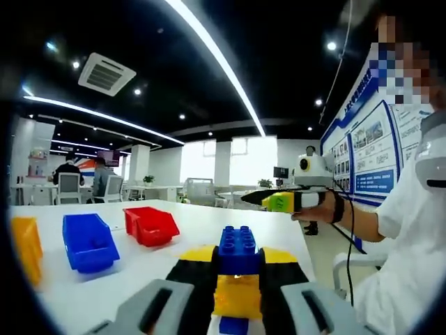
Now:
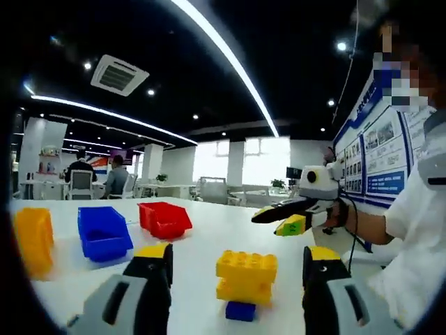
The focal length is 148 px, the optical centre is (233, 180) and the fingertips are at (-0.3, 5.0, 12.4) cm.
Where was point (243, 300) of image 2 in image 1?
[236, 314]
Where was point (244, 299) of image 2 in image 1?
[236, 312]
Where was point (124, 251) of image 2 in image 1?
[111, 262]
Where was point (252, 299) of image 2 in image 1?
[244, 313]
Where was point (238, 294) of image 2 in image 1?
[230, 307]
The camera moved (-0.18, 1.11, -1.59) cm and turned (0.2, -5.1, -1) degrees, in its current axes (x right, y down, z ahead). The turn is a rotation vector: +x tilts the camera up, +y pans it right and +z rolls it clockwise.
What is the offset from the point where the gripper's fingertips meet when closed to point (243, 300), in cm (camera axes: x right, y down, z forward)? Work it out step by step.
In image 1: (236, 314)
Lens distortion: too large to triangulate
Estimated depth ≈ 13.4 cm
Right of the camera ≈ 1.3 cm
Down from the camera ≈ 14.5 cm
Offset = (right, down, depth) - fingertips = (1.3, 14.5, 13.4) - (-0.3, 5.0, 12.4) = (1.6, 9.5, 1.0) cm
Between the fingers? no
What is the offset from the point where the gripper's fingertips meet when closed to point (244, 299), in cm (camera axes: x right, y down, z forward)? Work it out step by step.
In image 1: (236, 312)
Lens distortion: too large to triangulate
Estimated depth ≈ 13.3 cm
Right of the camera ≈ 1.3 cm
Down from the camera ≈ 14.1 cm
Offset = (right, down, depth) - fingertips = (1.3, 14.1, 13.3) - (-0.3, 5.0, 12.4) = (1.6, 9.1, 0.9) cm
Between the fingers? no
